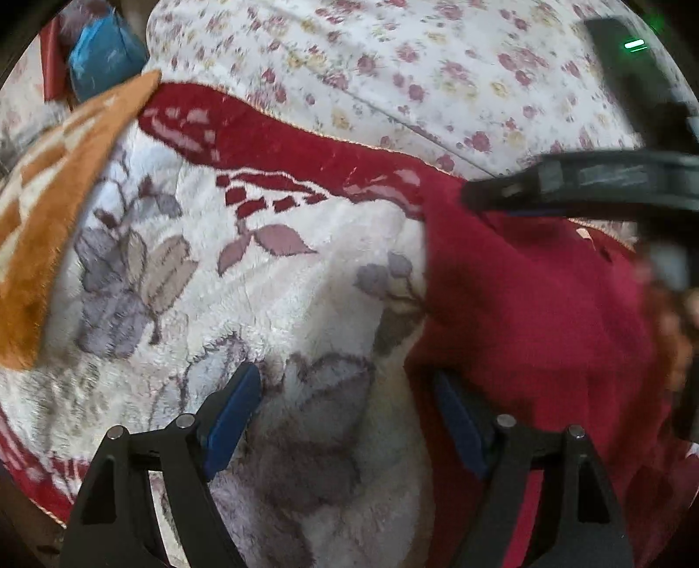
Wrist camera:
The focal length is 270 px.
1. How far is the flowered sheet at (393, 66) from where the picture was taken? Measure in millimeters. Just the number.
231
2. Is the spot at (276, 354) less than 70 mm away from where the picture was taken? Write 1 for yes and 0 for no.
0
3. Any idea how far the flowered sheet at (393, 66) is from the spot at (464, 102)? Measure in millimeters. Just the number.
94
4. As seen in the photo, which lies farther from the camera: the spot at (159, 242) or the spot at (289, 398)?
spot at (159, 242)
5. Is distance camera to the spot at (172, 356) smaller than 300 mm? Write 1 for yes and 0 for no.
1
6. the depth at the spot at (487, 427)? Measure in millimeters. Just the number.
68
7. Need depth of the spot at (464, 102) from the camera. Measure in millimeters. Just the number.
234
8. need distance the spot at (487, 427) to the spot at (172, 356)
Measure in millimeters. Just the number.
163
